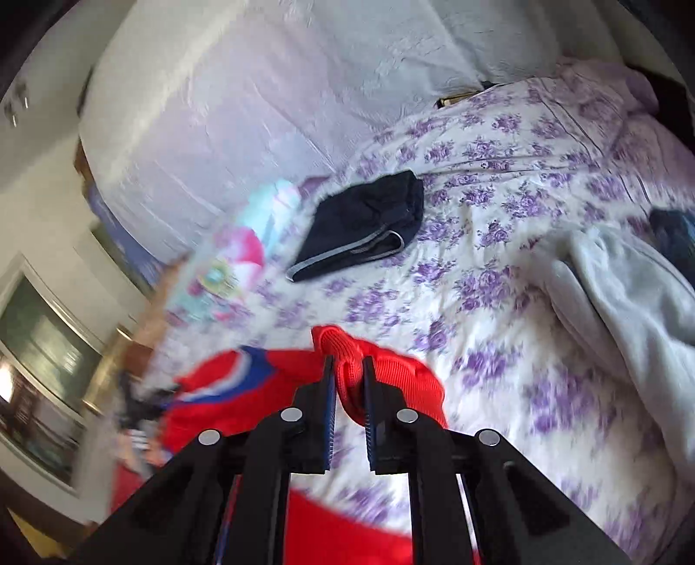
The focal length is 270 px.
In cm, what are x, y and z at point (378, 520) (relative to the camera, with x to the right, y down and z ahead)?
(2.5, 19.4, 17.1)

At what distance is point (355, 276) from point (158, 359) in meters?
0.69

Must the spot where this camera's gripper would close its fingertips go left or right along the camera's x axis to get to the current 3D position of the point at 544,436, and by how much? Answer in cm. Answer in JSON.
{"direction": "right", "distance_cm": 15.4}

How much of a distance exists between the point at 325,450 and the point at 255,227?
657mm

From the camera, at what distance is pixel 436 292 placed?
1.041 feet

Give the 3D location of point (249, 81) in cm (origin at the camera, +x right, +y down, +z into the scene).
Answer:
(-27.1, -58.5, 51.2)

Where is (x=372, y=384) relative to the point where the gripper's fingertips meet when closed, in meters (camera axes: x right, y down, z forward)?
(0.007, -0.004, -0.034)

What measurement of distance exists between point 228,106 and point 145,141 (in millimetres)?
394

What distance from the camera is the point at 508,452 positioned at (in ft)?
0.18

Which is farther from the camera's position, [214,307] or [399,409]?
[214,307]

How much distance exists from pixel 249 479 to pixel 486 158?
531mm

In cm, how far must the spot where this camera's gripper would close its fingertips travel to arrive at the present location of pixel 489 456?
8.2

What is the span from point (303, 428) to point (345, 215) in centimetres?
48.4

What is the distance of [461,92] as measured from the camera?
1.367ft

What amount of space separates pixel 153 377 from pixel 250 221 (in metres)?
0.55

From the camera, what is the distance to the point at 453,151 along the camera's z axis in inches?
17.13

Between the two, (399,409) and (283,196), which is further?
(283,196)

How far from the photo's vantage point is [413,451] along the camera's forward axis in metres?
0.07

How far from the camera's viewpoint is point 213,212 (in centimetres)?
89.0

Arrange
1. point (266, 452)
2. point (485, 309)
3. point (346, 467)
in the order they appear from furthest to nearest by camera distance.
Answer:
point (485, 309) → point (346, 467) → point (266, 452)

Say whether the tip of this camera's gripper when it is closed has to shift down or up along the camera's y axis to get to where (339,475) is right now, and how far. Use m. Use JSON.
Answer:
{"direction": "down", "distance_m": 0.138}

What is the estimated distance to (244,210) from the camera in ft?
2.28

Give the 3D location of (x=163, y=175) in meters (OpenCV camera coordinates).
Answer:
(-0.699, -0.457, 0.748)

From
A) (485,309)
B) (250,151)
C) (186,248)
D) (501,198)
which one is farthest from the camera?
(186,248)

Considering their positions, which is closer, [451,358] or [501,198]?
[451,358]

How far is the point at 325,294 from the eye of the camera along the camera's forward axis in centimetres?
44.0

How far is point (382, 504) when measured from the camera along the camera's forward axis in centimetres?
18.1
